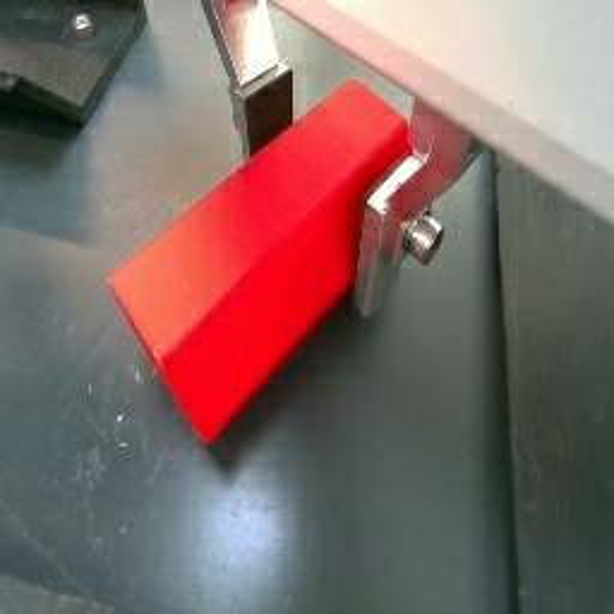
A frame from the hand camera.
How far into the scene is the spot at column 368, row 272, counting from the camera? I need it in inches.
5.1
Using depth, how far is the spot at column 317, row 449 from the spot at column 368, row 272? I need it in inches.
1.9
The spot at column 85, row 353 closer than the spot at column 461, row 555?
no
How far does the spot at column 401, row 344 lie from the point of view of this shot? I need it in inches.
5.7
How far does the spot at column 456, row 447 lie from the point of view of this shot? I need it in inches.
5.1
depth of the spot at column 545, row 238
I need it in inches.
5.5
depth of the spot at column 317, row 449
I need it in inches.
5.1
